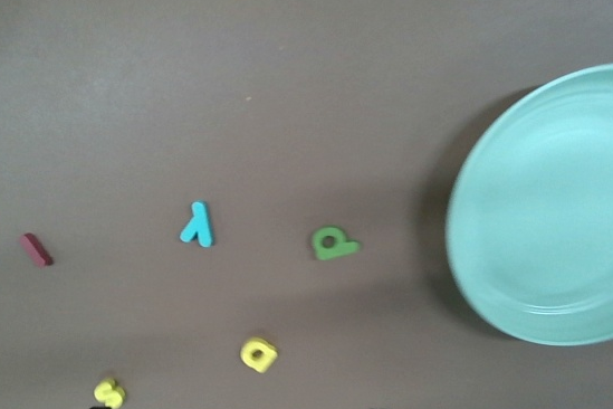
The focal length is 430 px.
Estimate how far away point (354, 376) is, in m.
0.368
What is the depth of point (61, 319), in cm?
35.8
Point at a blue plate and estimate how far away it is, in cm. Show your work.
Position in the image: (536, 220)
Opposite edges: (537, 91), (537, 341)
Size in the image = 341 - 91 = 250 px
True size ~ 18.3 cm
Depth = focal length * true size / size in the image = 430 * 18.3 / 250 = 31.5 cm
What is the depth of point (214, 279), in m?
0.346
